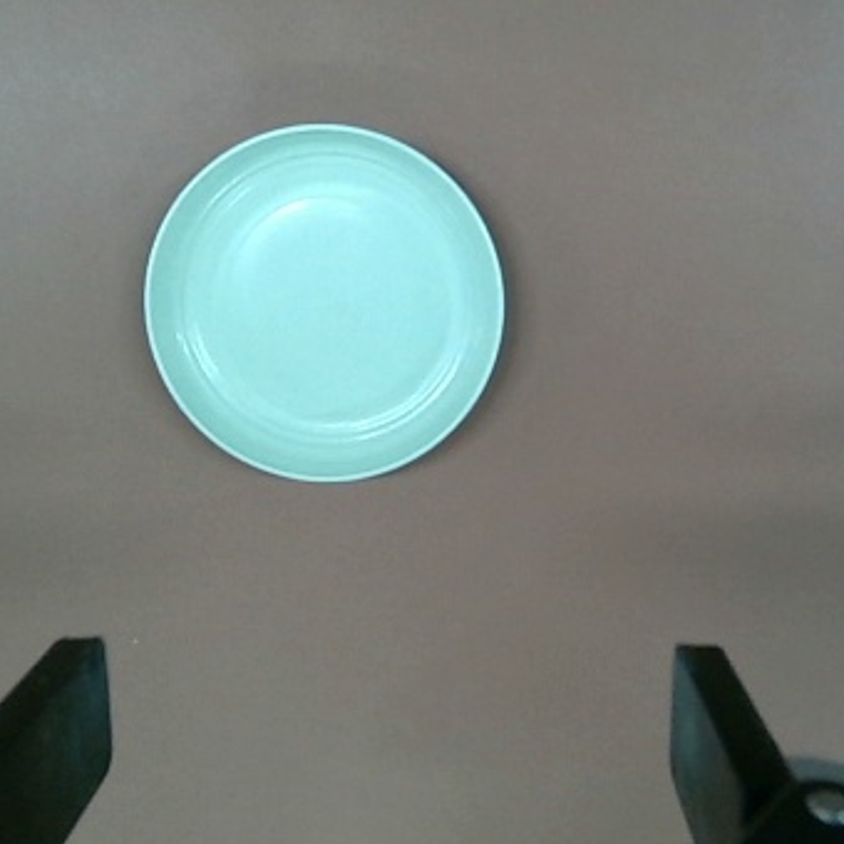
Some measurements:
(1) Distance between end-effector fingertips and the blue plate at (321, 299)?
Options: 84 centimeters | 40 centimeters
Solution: 40 centimeters
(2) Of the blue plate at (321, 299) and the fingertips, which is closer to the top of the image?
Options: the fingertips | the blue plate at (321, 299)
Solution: the blue plate at (321, 299)
